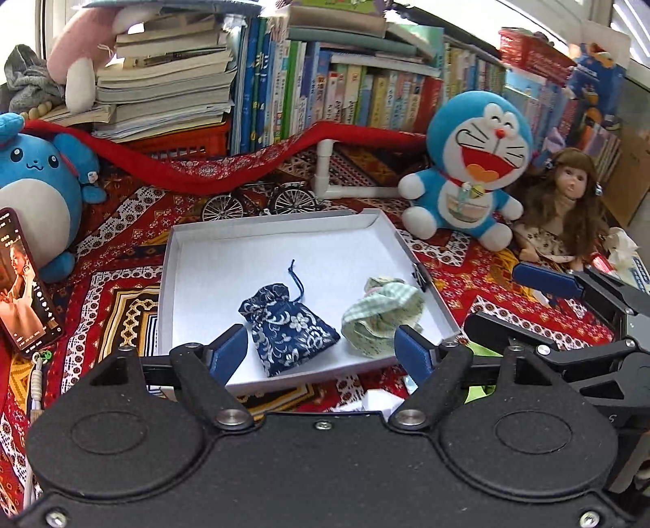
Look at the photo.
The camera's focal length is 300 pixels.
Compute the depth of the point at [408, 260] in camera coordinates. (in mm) 383
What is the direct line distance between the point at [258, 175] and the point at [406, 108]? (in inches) 11.8
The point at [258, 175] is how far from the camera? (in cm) 43.0
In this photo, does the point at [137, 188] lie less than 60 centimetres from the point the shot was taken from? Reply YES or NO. YES
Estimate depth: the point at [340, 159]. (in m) 0.503
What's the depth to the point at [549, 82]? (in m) 0.486
